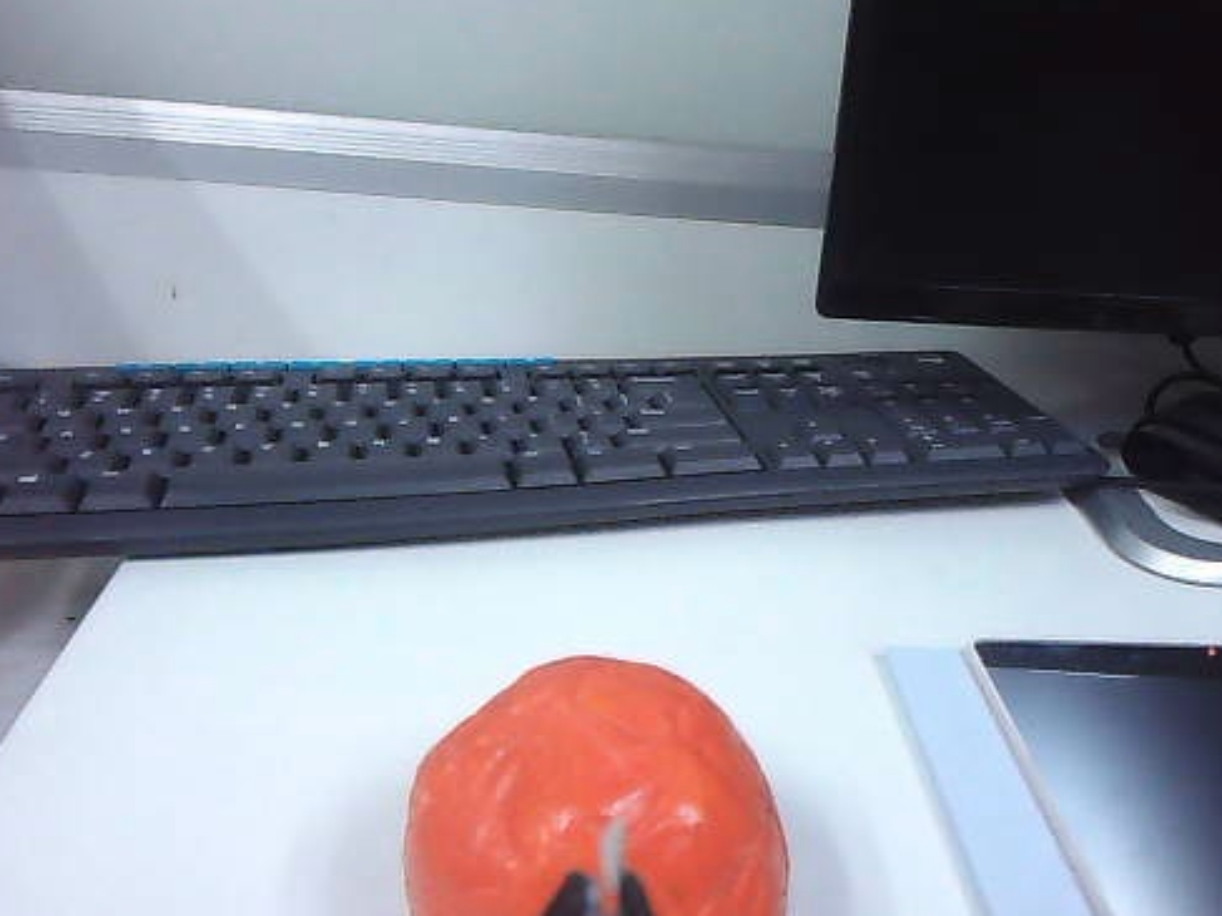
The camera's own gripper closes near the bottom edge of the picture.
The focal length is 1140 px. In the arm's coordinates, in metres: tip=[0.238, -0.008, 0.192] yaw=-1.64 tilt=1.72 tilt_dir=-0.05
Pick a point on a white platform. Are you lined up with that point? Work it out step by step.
White platform: at (274, 784)
Spot straight below the gripper: below the picture
Gap right in the picture ≈ -0.092 m
Gap up in the picture ≈ 0.163 m
Picture right, in the arm's axes = (cos(yaw), sin(yaw)) = (cos(-1.64), sin(-1.64)) = (-0.069, -0.998)
Picture up, in the arm's axes = (-sin(yaw), cos(yaw)) = (0.998, -0.069)
Move = gap right × picture right + gap up × picture up = -0.092 × (-0.069, -0.998) + 0.163 × (0.998, -0.069) = (0.169, 0.081) m
New position = tip + move = (0.238, -0.008) + (0.169, 0.081) = (0.407, 0.073) m
Length of the move = √(0.169² + 0.081²) = 0.187 m
Lined up (within 0.02 m)? 0.187 ≥ 0.02, so no
